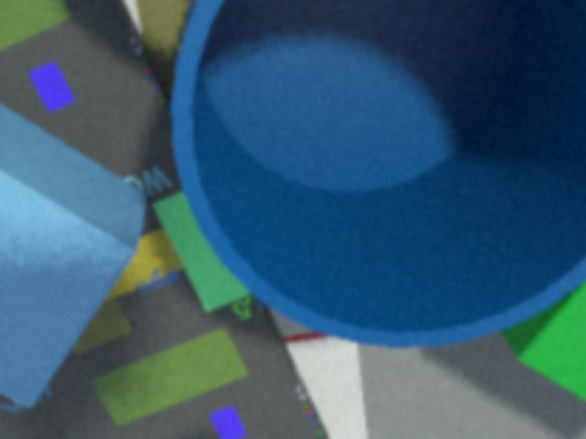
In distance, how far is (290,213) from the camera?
0.648 feet

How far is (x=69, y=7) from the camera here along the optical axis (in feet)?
0.647

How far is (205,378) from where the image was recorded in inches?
9.07

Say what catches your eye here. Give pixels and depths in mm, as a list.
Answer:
- mug [403, 75]: 217 mm
- book [35, 35]: 198 mm

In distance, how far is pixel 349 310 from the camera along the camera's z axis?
0.160 meters

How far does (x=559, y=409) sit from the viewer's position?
0.845ft

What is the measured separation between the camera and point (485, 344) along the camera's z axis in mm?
249

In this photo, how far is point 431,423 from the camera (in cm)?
25.6

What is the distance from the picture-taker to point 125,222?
18.8 cm
